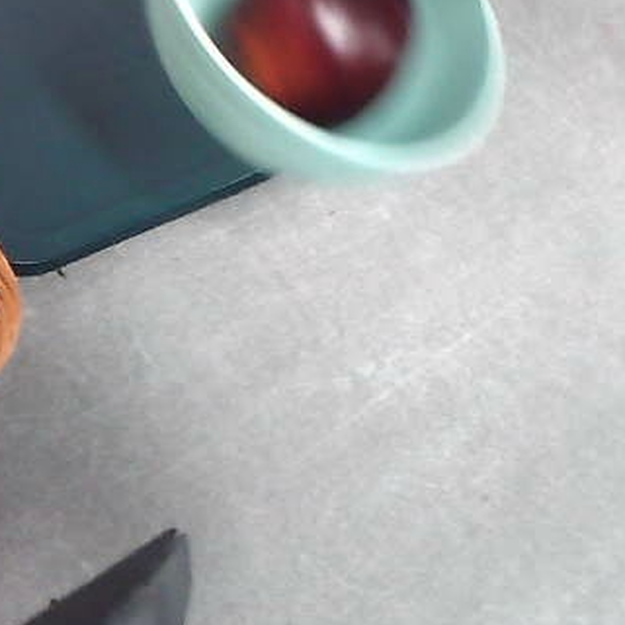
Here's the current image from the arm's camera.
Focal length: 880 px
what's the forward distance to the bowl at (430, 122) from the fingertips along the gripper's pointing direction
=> Around 9.3 in.
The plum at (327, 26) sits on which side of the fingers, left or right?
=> Left.
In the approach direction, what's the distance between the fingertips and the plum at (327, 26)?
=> Around 9.3 in.
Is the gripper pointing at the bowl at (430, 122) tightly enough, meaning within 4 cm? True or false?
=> True.
